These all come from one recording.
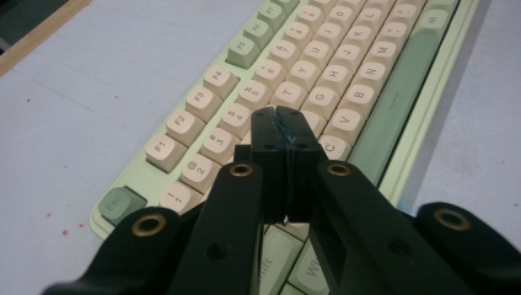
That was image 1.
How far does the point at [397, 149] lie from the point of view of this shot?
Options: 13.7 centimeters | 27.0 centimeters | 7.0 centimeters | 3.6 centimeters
13.7 centimeters
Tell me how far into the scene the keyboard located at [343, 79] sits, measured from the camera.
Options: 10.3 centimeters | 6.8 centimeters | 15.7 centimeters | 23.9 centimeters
15.7 centimeters
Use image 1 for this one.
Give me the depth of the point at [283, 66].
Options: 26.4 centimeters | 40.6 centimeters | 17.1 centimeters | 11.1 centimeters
17.1 centimeters
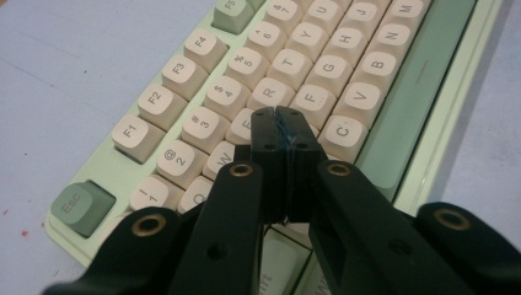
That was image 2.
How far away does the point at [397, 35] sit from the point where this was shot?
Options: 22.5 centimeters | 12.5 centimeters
12.5 centimeters
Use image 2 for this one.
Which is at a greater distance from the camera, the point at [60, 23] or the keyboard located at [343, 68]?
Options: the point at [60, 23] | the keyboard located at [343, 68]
the point at [60, 23]
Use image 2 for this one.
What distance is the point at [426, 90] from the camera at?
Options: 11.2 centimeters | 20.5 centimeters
11.2 centimeters
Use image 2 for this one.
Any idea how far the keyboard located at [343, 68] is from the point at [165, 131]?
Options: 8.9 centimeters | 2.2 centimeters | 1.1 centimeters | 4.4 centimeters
8.9 centimeters
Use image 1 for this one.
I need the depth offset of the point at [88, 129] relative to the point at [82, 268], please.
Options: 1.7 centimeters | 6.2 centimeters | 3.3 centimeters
6.2 centimeters
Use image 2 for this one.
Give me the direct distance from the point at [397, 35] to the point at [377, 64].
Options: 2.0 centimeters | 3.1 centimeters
2.0 centimeters
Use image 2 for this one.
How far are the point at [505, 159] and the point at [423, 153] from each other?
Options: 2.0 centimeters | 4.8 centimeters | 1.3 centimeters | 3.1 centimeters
4.8 centimeters
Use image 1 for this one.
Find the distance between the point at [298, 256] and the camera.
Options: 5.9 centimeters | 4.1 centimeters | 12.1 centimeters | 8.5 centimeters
12.1 centimeters
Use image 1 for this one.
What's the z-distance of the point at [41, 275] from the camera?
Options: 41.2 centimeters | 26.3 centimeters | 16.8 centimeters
16.8 centimeters
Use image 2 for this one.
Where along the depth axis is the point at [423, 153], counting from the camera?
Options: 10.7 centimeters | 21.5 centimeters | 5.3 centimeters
10.7 centimeters
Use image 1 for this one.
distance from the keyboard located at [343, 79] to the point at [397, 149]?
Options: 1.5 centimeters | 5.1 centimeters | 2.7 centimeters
5.1 centimeters
